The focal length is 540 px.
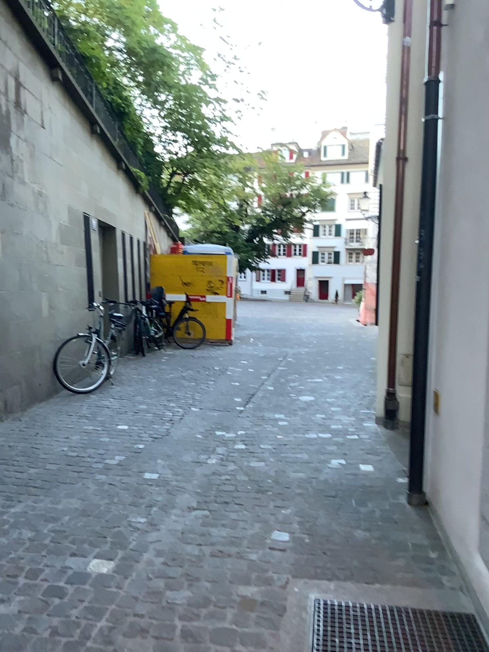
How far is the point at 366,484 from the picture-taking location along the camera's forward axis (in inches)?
143

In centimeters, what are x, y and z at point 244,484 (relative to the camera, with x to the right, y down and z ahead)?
(1, 111, 364)

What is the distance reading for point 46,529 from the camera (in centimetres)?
285

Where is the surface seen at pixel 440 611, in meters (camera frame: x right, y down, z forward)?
(0.81, 1.20, 2.23)

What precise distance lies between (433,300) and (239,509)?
1.66 m

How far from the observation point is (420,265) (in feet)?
10.6

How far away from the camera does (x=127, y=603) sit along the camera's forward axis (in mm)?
2227

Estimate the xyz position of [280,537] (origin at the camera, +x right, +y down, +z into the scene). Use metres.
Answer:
(0.19, 1.15, 2.85)

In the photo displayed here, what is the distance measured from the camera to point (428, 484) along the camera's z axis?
127 inches

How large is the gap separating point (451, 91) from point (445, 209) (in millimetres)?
606

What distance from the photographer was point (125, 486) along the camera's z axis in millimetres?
3504

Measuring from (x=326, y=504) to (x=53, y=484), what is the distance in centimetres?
173

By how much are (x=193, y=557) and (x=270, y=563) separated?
368 mm

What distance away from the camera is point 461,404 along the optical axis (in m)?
2.56

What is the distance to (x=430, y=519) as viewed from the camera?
120 inches

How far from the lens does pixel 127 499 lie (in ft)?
10.8

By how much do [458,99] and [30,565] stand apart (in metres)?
3.04
